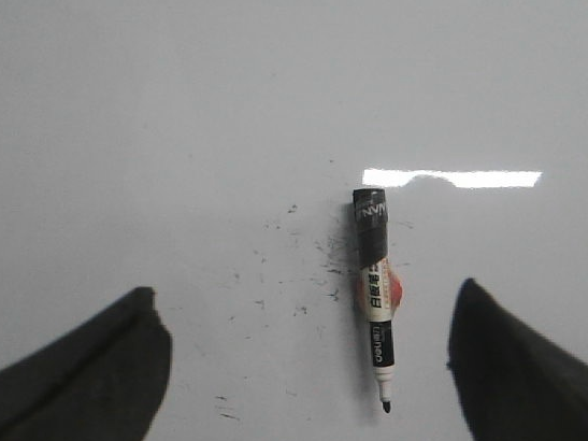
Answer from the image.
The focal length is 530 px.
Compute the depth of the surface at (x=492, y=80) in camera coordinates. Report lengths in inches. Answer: 13.5
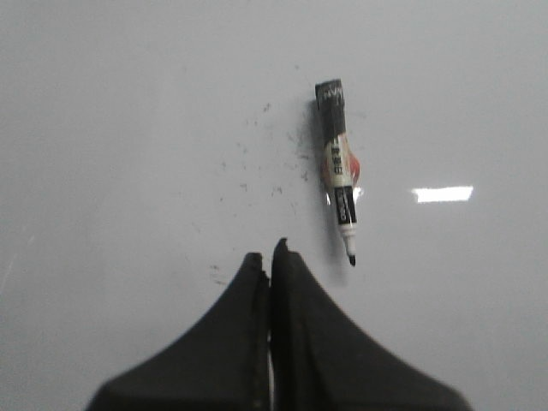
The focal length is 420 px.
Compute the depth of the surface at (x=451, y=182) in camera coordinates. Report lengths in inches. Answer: 13.3
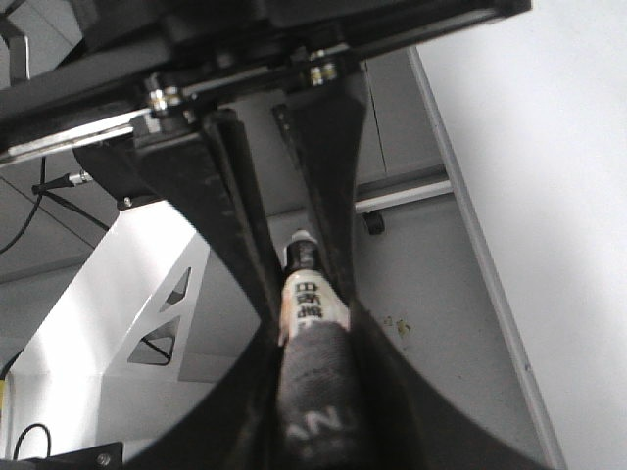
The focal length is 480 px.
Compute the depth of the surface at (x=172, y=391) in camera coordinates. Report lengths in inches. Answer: 23.4
